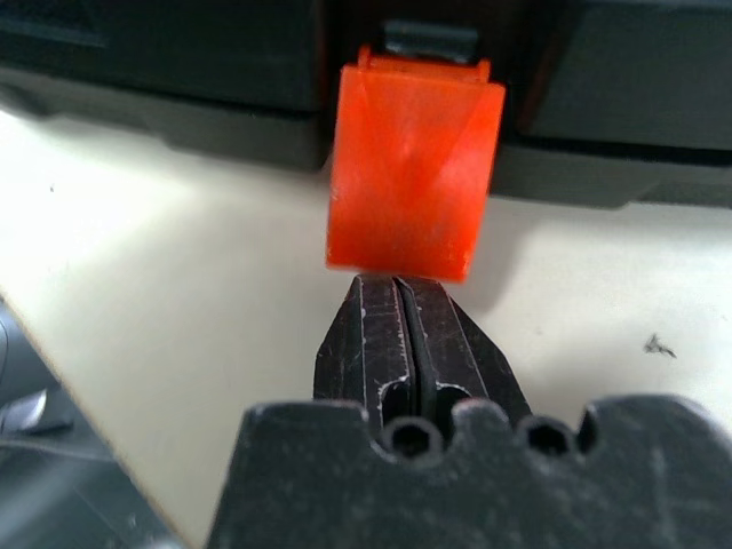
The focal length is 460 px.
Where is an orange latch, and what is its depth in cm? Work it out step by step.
Pixel: (418, 125)
Endpoints: (401, 273), (425, 62)
Apparent size = √((425 - 401)² + (273 - 62)²) = 212 px
Real size ≈ 3.9 cm
Depth = focal length · real size / apparent size = 460 · 3.9 / 212 = 8.5 cm
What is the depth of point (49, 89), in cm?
10.2
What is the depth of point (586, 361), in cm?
9.9
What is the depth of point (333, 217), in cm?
8.8
